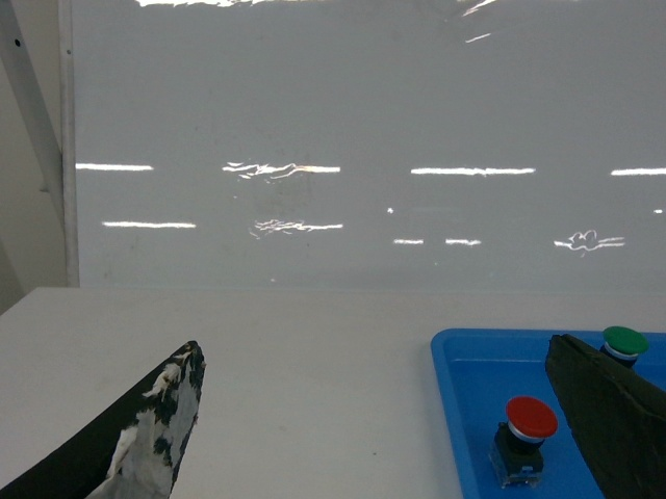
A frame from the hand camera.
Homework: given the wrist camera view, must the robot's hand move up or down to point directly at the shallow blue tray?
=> Down
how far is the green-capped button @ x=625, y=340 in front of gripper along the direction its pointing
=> 23.9 cm
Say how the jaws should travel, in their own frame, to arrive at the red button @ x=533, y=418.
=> Right by 14.1 cm / down by 20.4 cm / forward by 14.6 cm
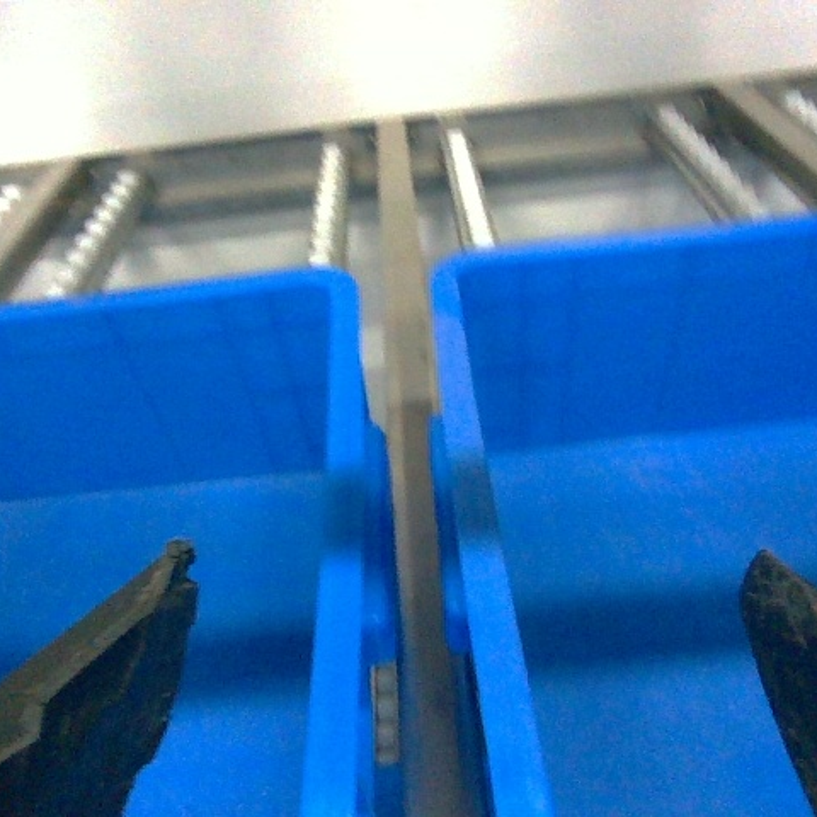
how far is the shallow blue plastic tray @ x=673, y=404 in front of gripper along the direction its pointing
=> 32.6 cm
